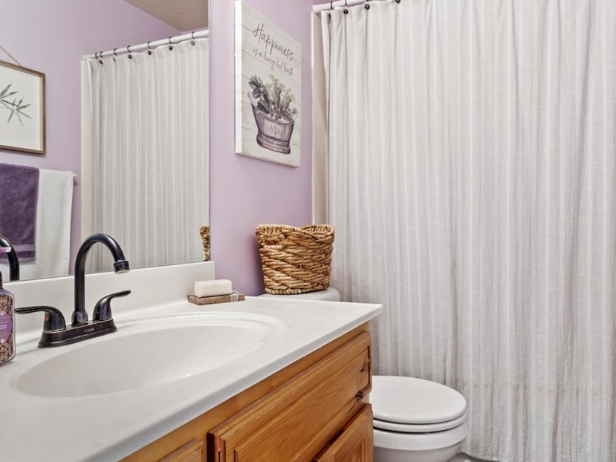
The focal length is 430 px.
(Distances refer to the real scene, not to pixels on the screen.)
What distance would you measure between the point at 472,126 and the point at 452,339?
906mm

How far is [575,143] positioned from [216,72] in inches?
53.4

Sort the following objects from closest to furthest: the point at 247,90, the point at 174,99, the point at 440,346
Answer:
the point at 174,99
the point at 247,90
the point at 440,346

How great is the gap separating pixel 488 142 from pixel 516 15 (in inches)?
20.2

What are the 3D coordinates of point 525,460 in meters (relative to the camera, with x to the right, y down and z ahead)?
(0.89, 0.93, 1.67)

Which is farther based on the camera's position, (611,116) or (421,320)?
(421,320)

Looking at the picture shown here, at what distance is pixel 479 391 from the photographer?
5.69ft

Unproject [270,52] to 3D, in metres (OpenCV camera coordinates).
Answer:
(-0.14, -0.69, 1.65)

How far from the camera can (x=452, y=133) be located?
5.83ft

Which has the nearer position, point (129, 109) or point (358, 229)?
point (129, 109)

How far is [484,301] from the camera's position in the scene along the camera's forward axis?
172 cm

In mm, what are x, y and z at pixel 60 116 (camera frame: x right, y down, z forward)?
(-529, -248, 965)

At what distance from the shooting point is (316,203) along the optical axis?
6.79ft

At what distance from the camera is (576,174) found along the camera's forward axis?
1566 millimetres

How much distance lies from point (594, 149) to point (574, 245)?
0.37 meters

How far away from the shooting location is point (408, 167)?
187 cm

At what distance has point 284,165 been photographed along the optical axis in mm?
1800

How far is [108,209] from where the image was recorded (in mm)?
1073

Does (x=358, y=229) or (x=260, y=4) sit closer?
(x=260, y=4)

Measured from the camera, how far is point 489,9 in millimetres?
1697

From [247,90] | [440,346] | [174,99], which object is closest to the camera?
[174,99]

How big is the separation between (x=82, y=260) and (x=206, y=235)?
48 cm

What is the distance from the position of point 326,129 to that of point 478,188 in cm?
80
